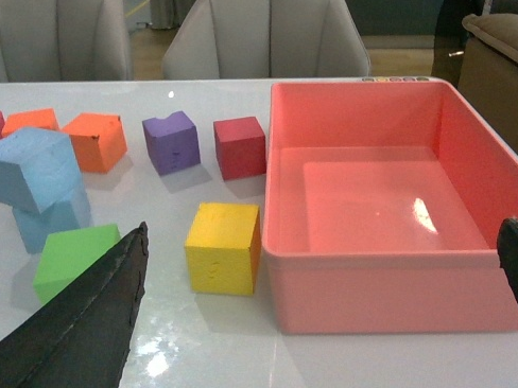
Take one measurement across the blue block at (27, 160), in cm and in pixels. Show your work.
Real size ≈ 8.4 cm
Opposite edges: (14, 132), (50, 205)
Apparent size = √((50 - 14)² + (205 - 132)²) = 81 px
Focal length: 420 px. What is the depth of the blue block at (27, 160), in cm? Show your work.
Distance = focal length · real size / apparent size = 420 · 8.4 / 81 = 43.6 cm
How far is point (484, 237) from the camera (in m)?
0.46
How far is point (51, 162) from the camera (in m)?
0.42
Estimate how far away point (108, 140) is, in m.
0.58
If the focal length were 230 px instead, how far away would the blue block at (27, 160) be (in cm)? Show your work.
Distance = focal length · real size / apparent size = 230 · 8.4 / 81 = 23.9 cm
